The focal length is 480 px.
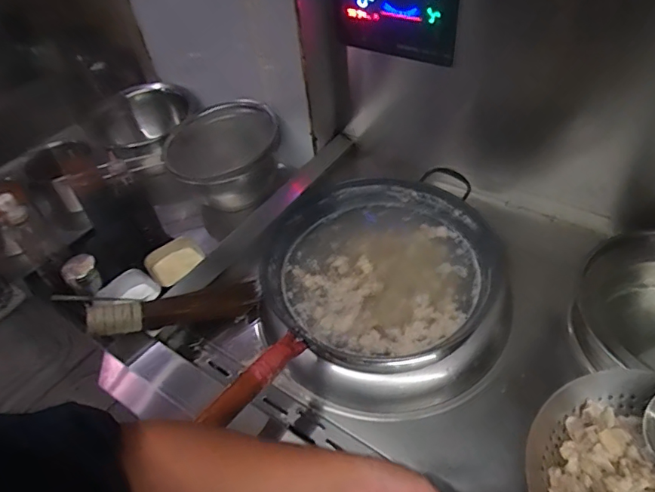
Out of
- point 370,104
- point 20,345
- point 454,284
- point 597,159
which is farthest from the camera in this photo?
point 20,345

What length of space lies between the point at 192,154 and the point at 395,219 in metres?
0.46

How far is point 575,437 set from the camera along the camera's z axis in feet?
2.07

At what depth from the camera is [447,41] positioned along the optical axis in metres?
0.88

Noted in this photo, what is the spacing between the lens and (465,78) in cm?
129.9

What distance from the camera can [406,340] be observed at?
711 millimetres

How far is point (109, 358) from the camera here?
2.501ft

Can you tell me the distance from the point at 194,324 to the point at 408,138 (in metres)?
0.81

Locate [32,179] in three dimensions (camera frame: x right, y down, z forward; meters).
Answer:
(-0.616, -0.139, 1.001)

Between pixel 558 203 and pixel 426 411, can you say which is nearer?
pixel 426 411

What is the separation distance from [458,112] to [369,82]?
1.268 feet

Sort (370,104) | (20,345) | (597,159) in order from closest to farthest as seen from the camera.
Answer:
(597,159), (370,104), (20,345)

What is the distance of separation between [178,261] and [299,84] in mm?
427

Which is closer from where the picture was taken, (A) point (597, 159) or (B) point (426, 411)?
(B) point (426, 411)

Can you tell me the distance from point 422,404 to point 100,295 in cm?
59.3

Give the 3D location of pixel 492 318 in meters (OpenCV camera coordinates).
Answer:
(0.268, 0.117, 0.780)

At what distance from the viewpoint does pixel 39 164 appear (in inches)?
38.33

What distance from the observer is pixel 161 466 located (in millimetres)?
393

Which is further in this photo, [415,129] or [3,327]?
[3,327]

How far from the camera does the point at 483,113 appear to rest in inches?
49.79

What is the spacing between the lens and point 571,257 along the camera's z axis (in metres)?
0.95

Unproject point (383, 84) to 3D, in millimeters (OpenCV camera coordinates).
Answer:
(134, -385, 1142)

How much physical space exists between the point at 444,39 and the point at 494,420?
2.150ft
